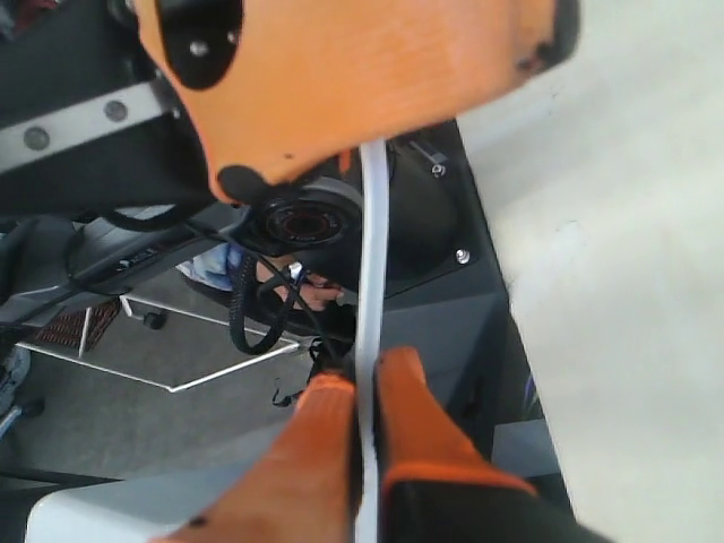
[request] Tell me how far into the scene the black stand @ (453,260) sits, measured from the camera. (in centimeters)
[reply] 39.2 cm.
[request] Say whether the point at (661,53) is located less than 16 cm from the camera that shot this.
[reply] No.
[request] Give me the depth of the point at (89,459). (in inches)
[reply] 110.1 in.
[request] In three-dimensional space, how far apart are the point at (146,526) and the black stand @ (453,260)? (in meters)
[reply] 0.387 m.
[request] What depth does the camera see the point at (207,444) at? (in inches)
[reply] 92.1 in.
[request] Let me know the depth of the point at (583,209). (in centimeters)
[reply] 37.2 cm.
